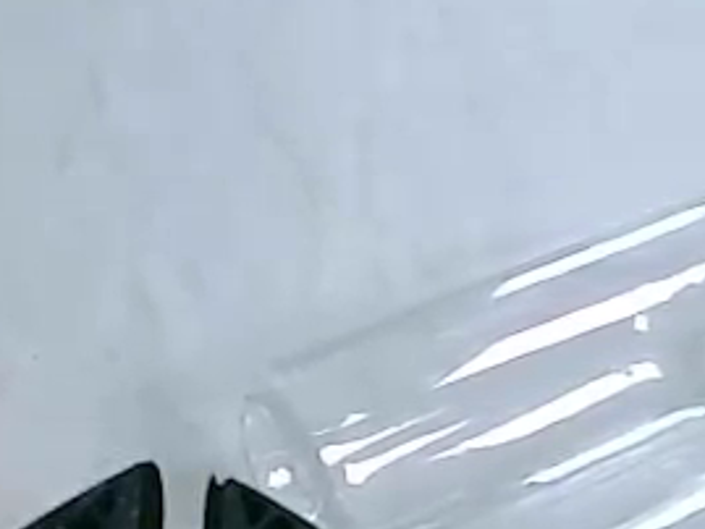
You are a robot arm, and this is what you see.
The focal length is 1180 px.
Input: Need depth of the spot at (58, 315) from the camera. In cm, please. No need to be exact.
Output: 22 cm.
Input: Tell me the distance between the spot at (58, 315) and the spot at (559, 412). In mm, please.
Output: 96 mm.
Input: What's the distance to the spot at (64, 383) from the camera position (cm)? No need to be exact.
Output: 21 cm.
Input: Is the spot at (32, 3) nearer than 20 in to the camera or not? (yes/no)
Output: Yes.
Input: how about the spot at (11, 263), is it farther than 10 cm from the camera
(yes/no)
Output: Yes.
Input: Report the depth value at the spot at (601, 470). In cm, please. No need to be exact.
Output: 22 cm.
